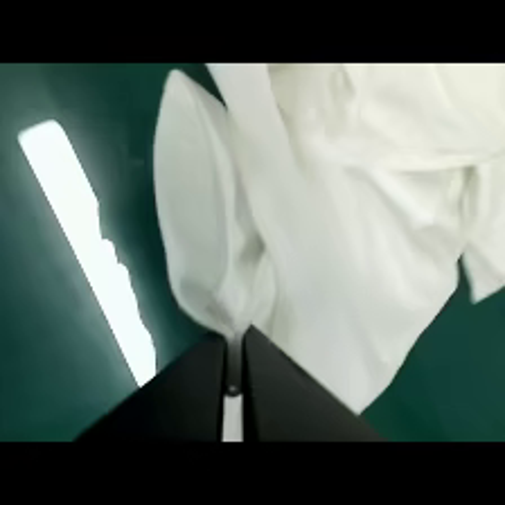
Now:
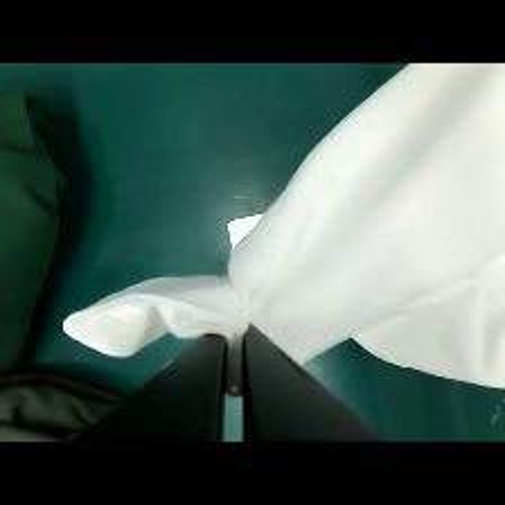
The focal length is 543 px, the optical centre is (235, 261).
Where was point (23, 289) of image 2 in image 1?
out of view
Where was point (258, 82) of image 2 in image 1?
out of view
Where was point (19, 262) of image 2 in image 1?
out of view
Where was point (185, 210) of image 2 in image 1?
out of view
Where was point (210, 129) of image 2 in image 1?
out of view
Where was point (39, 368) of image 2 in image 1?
out of view
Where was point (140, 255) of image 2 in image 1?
out of view
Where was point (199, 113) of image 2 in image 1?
out of view
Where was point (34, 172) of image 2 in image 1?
out of view
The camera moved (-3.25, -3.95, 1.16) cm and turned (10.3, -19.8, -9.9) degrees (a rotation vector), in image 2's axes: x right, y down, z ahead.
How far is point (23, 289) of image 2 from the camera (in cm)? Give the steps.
Match in image 1: out of view, so can't triangulate
Depth ≈ 33.0 cm
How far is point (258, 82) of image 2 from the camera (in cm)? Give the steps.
Match in image 1: out of view, so can't triangulate
Depth ≈ 34.4 cm
